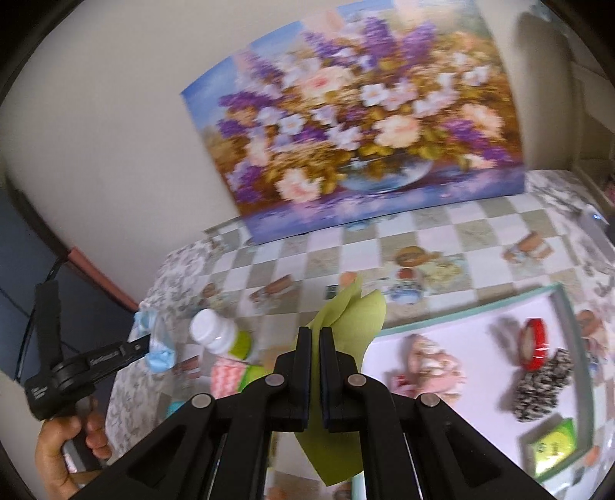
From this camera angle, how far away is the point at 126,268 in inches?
38.55

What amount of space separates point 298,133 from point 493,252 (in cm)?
36.4

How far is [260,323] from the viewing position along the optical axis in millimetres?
388

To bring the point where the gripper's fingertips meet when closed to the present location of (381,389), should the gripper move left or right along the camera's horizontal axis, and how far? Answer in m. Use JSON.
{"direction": "right", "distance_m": 0.022}

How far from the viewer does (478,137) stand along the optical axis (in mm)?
269

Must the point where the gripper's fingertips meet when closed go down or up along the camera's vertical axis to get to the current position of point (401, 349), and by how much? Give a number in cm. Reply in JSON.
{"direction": "down", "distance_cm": 5.9}

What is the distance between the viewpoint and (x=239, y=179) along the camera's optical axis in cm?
43.1

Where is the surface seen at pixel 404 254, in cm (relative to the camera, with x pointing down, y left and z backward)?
(-2.5, -14.3, -34.4)

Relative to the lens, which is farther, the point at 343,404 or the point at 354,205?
the point at 354,205

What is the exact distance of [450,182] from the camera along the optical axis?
13.15 inches

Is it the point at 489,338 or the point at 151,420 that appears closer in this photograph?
the point at 489,338

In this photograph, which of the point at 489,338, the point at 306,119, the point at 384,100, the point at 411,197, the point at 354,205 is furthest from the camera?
the point at 354,205

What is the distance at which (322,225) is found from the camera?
1.486 ft

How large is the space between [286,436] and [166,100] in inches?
27.04

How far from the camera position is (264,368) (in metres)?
0.304

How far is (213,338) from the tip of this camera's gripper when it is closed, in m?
0.215

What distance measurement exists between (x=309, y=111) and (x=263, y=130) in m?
0.091

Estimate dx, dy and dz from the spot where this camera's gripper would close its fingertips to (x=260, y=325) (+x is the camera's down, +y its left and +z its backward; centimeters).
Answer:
(5.5, 8.8, -25.7)

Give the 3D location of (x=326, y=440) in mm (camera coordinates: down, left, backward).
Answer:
(76, -7, -87)

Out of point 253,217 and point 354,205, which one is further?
point 253,217

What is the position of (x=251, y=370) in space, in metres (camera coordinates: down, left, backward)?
(0.142, 0.086, -0.310)

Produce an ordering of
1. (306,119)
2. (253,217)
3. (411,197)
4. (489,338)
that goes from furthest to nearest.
1. (253,217)
2. (411,197)
3. (306,119)
4. (489,338)

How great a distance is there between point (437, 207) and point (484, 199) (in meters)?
0.096

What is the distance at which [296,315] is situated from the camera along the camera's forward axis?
367 mm

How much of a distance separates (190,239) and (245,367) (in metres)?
0.567

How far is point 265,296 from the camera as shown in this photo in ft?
1.382

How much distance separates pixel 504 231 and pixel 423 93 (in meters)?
0.251
